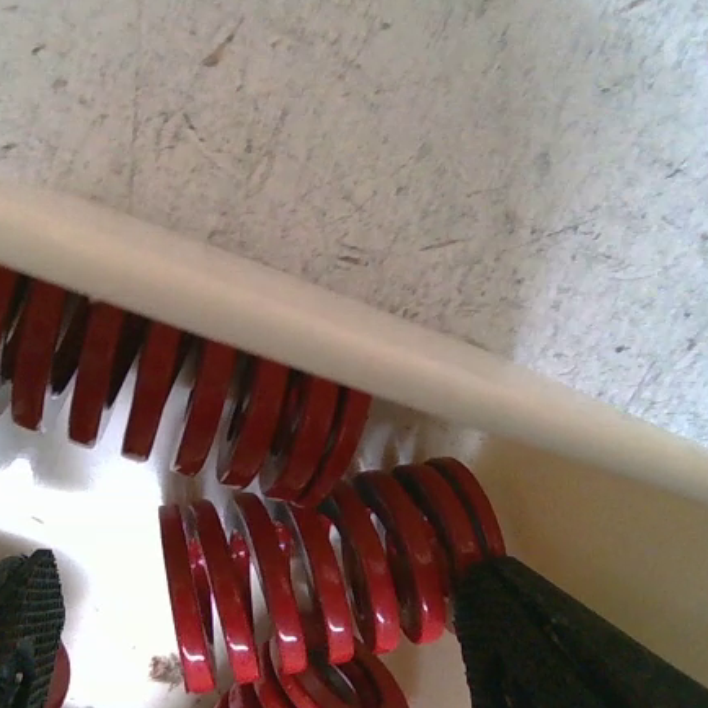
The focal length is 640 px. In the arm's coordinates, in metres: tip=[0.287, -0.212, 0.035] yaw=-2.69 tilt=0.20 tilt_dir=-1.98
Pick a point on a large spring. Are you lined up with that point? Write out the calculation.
Large spring: pixel (48, 349)
Where the gripper would land: (267, 593)
Offset right in the picture ≈ -0.028 m
Offset up in the picture ≈ 0.038 m
Picture right, in the arm's axes = (cos(yaw), sin(yaw)) = (cos(-2.69), sin(-2.69)) = (-0.900, -0.436)
Picture up, in the arm's axes = (-sin(yaw), cos(yaw)) = (0.436, -0.900)
Move = offset right · picture right + offset up · picture up = -0.028 · (-0.900, -0.436) + 0.038 · (0.436, -0.900) = (0.042, -0.022) m
Goal = tip + move = (0.287, -0.212) + (0.042, -0.022) = (0.329, -0.234) m
Distance to move = √(0.042² + (-0.022)²) = 0.047 m
Lined up (within 0.02 m)? 0.047 ≥ 0.02, so no
